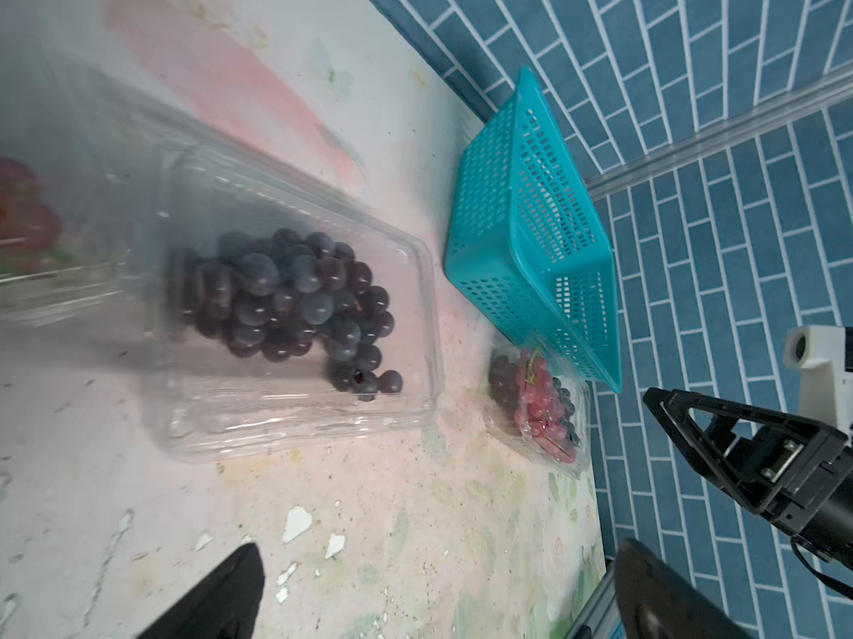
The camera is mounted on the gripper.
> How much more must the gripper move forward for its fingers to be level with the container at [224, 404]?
Approx. 10.8 cm.
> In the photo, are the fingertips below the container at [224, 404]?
Yes.
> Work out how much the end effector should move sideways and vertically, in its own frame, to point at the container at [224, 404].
12.5 cm left, 3.7 cm down.
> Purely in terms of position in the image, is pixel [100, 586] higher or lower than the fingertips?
Lower.
